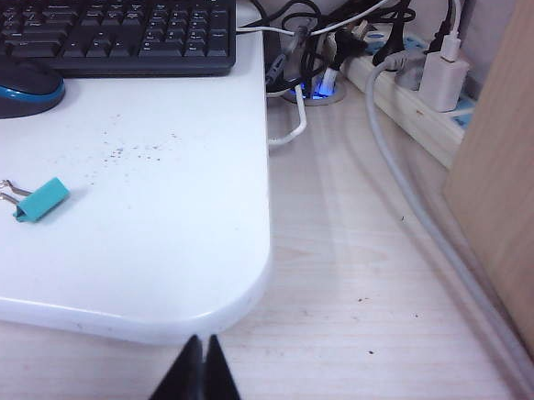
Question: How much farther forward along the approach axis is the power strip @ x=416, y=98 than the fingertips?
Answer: 31 centimetres

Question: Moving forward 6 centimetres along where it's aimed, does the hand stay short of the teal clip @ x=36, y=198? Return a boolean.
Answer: true

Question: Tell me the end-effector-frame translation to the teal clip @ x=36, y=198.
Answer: 10 centimetres to the left, 4 centimetres down, 12 centimetres forward

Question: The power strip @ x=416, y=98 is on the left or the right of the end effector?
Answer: right

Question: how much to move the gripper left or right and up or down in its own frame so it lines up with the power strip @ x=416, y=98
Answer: 16 centimetres to the right, 6 centimetres down

